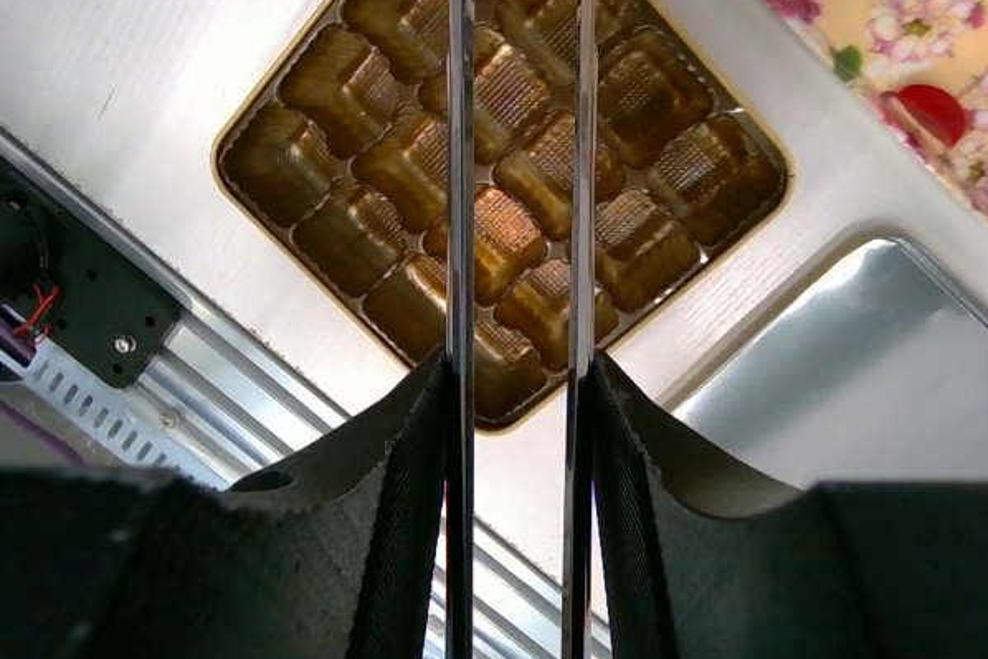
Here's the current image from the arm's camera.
Query: Under 45 cm from my fingertips to the flowered tray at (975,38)? Write 1 for yes and 0 for no.
Result: 1
